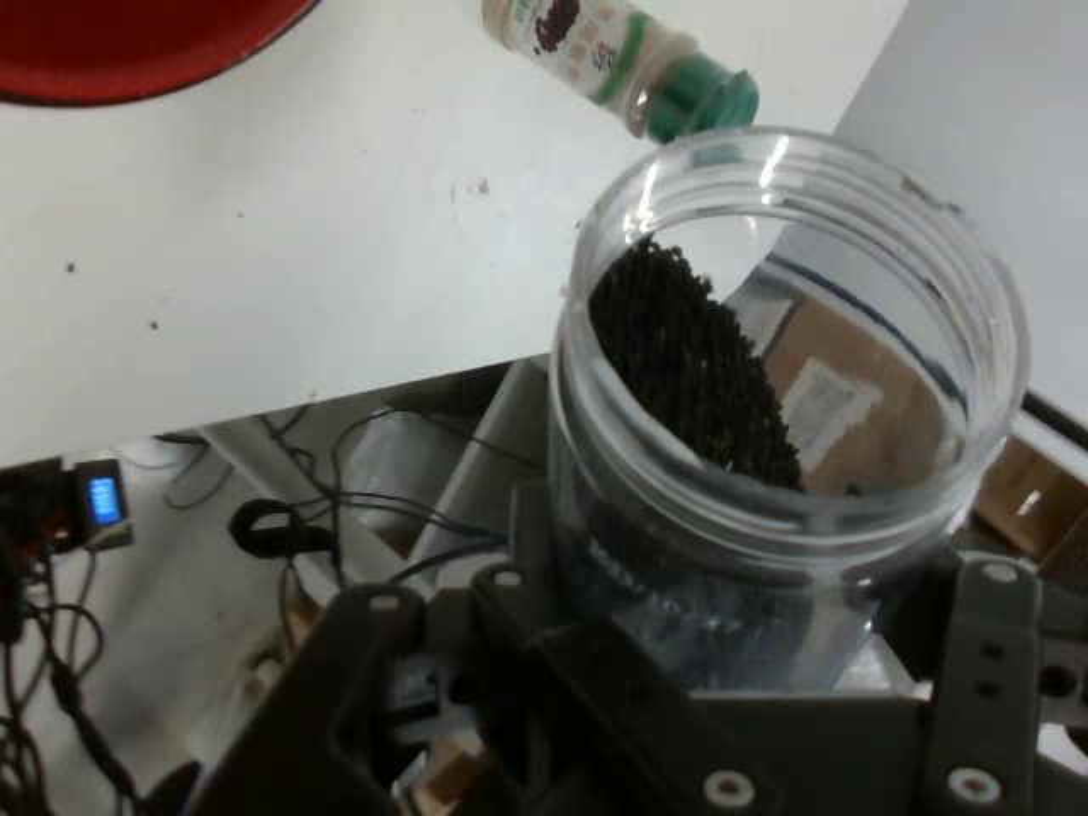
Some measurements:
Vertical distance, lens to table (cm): 24.0
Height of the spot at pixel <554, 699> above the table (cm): 21.7
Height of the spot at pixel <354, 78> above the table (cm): 0.0
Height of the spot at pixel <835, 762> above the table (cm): 24.3
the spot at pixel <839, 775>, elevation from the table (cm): 24.4
